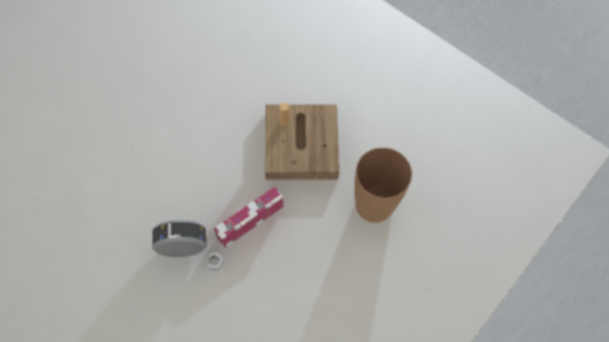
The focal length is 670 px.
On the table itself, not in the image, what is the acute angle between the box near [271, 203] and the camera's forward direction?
51°.
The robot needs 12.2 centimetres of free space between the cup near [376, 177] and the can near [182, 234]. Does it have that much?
Yes.
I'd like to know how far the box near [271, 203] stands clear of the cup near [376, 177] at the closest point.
11.5 centimetres.
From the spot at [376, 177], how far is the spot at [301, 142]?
15.3 centimetres.
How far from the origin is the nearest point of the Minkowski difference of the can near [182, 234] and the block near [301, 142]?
14.0 centimetres.
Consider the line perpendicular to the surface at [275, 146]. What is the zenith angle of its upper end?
1°.
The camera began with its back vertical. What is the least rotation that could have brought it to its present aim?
65°.
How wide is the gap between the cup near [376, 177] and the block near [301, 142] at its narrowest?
4.1 centimetres.
